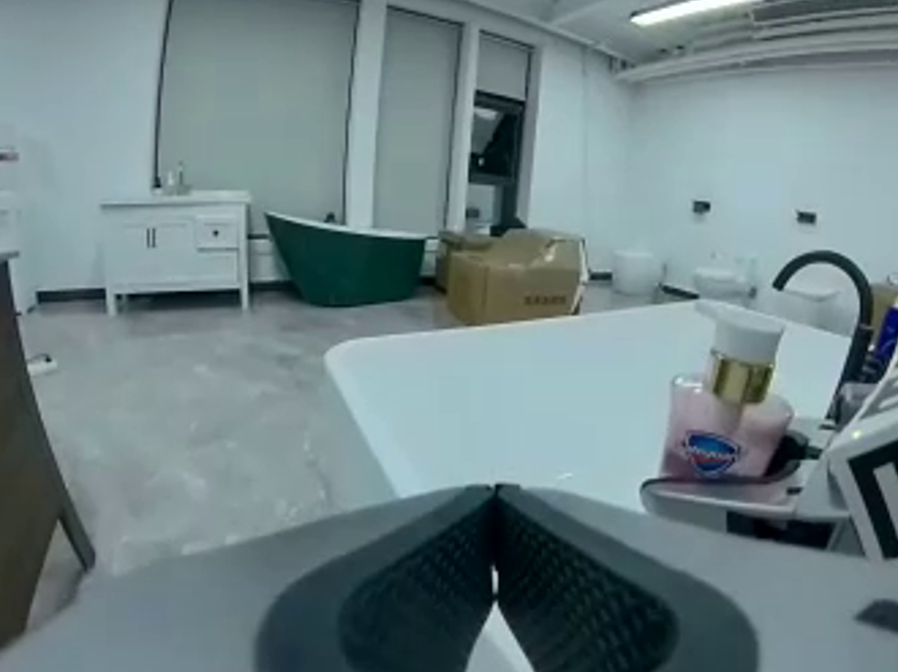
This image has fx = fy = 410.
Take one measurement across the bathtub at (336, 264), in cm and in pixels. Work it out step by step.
Real size ≈ 111.5 cm
Edge pixels: (278, 256), (420, 277)
Size in pixels = √((420 − 278)² + (277 − 256)²) = 144 px
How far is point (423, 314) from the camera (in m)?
2.996
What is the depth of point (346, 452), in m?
0.611
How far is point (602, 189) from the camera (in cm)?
470.6
